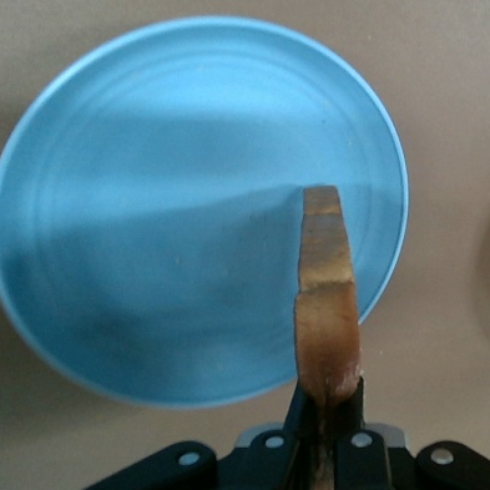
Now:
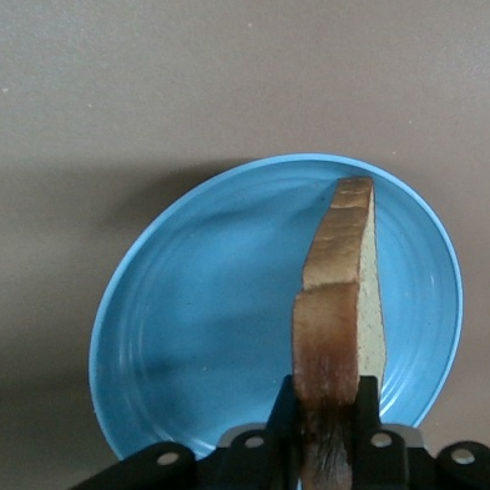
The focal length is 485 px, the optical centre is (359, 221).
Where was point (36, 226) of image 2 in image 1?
out of view
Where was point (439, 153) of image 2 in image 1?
[398, 75]
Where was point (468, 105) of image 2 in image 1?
[431, 26]
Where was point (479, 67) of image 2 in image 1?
out of view
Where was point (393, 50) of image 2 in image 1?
out of view
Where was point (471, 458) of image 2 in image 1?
on the gripper
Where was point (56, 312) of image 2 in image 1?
out of view
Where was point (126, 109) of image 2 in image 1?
out of view
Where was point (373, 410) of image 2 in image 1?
on the gripper
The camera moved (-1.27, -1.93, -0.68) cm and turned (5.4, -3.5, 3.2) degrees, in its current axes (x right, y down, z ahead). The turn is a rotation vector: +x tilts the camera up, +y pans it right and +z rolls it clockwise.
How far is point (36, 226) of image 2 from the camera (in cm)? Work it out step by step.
Match in image 1: out of view, so can't triangulate
Estimated depth ≈ 21.3 cm
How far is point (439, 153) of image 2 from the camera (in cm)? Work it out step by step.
Match in image 1: (398, 75)
Lens distortion: small
Without the rotation = (398, 75) rotated by (-5.4, 3.5, -3.2) degrees = (420, 120)
Shift in y = 120 − 153 = -33 px
Pixels from centre = 120 − 221 = -101 px
Depth = (focal length × move down − pixels from centre × move ahead) ÷ shift = (485 × (-1.93) − (-101) × (-0.68)) ÷ (-33) = (-936.05 − 68.68) ÷ (-33) = -1004.73 ÷ (-33) = 30.4 cm
